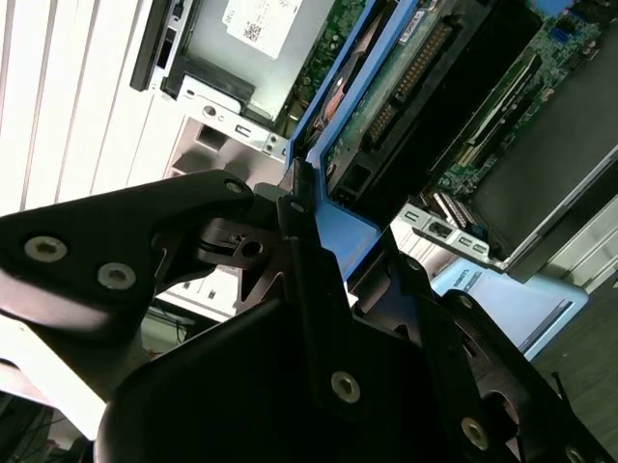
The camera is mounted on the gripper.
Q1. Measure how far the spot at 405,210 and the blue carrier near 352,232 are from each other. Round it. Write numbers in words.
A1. Eighteen centimetres

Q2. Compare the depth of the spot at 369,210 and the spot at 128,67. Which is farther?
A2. The spot at 128,67

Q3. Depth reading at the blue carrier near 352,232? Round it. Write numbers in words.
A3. Thirteen centimetres

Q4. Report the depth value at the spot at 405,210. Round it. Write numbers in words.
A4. Thirty centimetres

